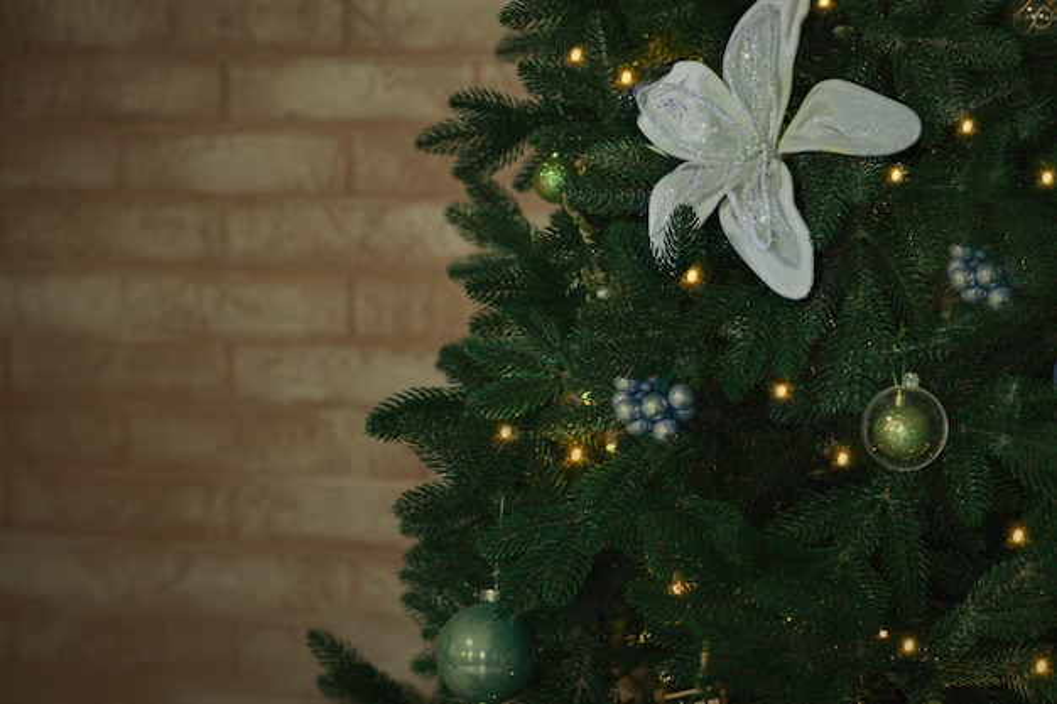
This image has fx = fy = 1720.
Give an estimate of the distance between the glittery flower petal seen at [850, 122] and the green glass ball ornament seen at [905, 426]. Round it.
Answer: approximately 0.3 m
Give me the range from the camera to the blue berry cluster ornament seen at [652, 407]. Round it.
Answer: approximately 1.6 m
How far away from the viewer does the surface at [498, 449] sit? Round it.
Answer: approximately 1.8 m
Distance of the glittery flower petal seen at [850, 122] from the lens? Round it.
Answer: approximately 1.6 m
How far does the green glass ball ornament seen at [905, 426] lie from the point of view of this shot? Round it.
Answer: approximately 1.5 m
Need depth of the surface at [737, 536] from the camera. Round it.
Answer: approximately 1.6 m
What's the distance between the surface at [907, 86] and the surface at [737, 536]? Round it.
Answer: approximately 0.4 m
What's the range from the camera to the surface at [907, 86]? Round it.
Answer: approximately 1.6 m
